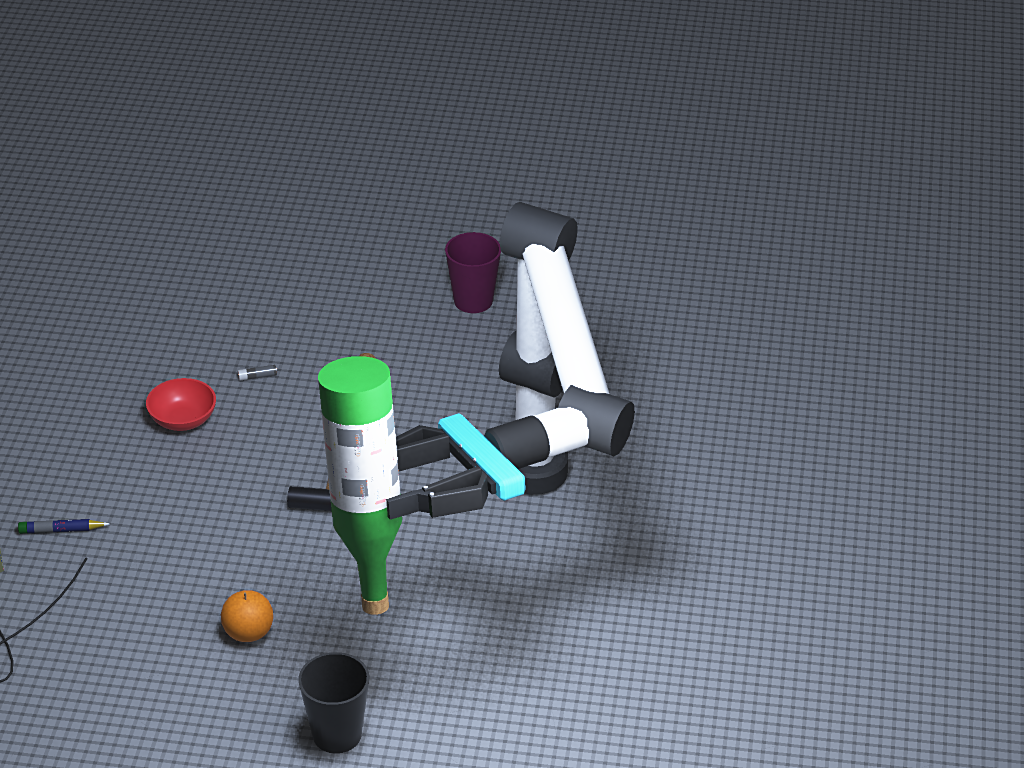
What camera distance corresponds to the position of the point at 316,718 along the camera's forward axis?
112.91 inches

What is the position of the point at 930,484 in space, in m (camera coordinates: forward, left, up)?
(3.253, -0.528, -0.127)

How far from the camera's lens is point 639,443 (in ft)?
10.85

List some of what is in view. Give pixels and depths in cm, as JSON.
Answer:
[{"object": "cup", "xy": [335, 699], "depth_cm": 293.2}, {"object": "battery", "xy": [257, 372], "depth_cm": 339.1}]

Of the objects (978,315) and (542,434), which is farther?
(978,315)

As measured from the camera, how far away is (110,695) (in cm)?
297.4

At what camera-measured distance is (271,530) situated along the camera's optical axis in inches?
125.28

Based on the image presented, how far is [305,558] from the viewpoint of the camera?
10.320 feet

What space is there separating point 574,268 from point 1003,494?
699 millimetres

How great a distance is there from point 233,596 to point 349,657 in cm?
20.1

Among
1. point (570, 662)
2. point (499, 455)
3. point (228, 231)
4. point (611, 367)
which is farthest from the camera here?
point (228, 231)

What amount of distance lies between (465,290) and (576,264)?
0.19 meters

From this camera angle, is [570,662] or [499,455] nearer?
[499,455]

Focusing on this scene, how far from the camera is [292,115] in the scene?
3.86 m

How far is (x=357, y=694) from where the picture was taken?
9.351ft

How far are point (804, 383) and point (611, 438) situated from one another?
606 mm

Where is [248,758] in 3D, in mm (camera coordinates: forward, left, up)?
(2903, 297, -422)

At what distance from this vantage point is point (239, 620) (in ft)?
9.85
